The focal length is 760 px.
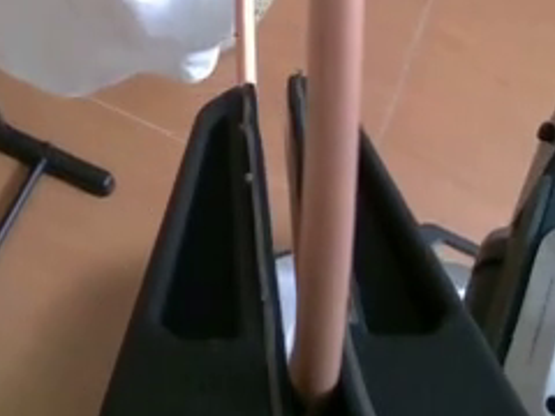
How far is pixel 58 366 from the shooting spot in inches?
45.70

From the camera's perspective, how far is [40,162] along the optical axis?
1.22 meters

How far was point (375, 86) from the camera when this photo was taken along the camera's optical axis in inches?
55.48

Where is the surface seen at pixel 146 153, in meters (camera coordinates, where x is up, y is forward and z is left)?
(0.095, 1.285, 0.228)

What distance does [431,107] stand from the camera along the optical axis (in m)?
1.43

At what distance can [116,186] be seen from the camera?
1.26m

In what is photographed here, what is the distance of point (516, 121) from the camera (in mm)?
1444

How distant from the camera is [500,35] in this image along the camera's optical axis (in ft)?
4.92

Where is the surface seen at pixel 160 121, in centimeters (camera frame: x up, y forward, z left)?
(15.4, 130.7, 20.8)

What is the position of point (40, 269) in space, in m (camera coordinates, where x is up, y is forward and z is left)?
(-0.098, 1.198, 0.383)

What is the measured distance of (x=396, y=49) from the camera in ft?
4.76

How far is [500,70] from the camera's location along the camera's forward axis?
4.837ft
